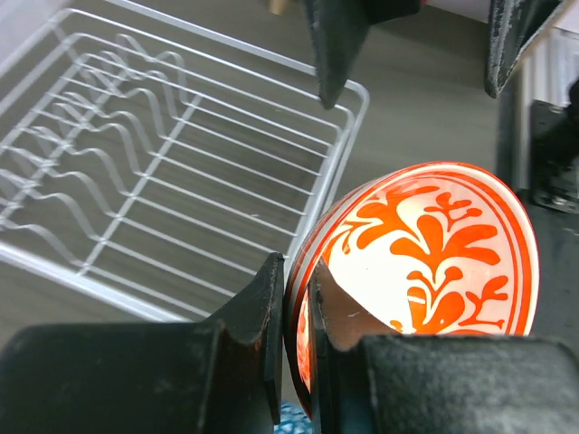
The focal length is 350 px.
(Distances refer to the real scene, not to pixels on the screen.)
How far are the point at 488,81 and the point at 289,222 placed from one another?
0.304 metres

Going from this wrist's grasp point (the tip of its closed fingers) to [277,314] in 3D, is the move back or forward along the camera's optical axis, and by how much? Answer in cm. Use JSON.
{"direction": "back", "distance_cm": 5.1}

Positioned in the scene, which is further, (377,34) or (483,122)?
(377,34)

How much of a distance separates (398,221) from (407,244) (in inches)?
0.55

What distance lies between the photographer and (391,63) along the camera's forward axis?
0.578 metres

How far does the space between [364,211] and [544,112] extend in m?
0.572

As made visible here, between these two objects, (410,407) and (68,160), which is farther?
(68,160)

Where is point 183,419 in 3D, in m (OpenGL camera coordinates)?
(-0.011, -0.020, -0.034)

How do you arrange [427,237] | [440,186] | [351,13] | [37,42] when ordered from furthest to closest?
1. [37,42]
2. [351,13]
3. [427,237]
4. [440,186]

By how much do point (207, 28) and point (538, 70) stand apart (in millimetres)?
571

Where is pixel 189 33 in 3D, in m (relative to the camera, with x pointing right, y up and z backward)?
(-0.164, 0.288, -0.550)

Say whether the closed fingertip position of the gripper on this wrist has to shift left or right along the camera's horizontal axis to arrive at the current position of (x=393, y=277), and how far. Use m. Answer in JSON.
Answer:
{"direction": "right", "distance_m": 0.046}

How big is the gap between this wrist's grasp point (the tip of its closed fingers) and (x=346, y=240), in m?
0.024

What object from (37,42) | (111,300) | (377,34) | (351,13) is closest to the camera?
(351,13)

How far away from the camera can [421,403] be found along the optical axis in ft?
0.097

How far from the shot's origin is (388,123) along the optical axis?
52.5cm

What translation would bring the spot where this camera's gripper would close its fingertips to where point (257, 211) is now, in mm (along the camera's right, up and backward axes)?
(-47, 27, -291)

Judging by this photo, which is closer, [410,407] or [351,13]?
[410,407]

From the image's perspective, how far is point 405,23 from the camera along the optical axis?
62.7cm

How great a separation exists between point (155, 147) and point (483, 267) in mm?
414

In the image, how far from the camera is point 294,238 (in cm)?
42.9

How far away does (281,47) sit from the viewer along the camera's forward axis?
56.2cm

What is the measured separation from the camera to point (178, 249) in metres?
0.408

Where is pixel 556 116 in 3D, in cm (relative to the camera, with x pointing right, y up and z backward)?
(41.3, 16.0, -55.0)

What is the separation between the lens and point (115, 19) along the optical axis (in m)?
0.542

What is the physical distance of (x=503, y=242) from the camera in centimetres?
14.7

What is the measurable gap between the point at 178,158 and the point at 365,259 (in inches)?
14.10
